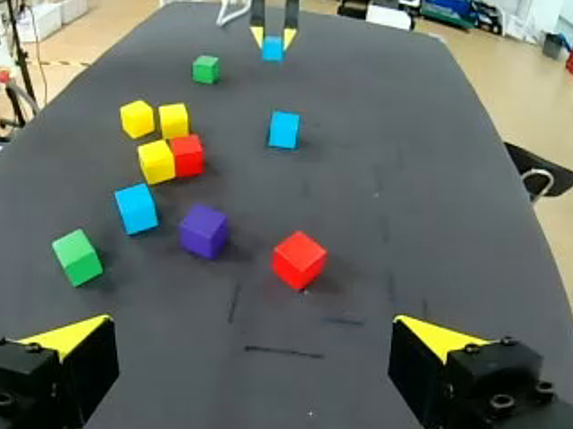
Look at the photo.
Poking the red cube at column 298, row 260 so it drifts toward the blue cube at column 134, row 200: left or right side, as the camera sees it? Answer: Right.
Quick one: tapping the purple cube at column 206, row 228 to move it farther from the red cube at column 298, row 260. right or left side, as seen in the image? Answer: Right.
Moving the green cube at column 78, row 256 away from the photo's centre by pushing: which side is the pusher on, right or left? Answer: Right.
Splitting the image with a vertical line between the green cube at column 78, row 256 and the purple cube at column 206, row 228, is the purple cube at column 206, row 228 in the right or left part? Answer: Right.
